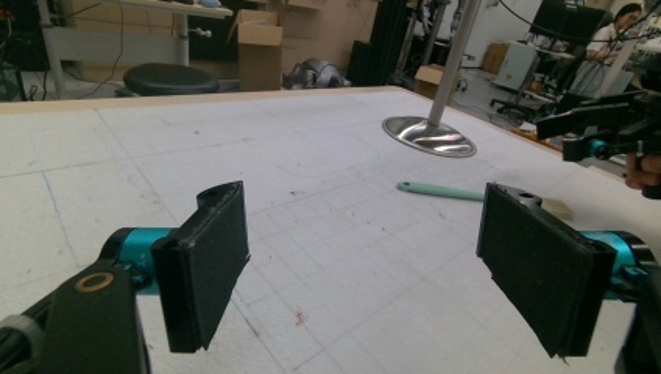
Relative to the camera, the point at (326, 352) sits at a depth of 17.9 cm.
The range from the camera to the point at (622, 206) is 43.5 cm.
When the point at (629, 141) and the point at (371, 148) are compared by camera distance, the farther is the point at (371, 148).
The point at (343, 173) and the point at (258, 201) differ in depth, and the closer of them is the point at (258, 201).
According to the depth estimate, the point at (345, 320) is 20.0 cm from the camera.
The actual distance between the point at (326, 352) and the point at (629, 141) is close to 33.9 cm.
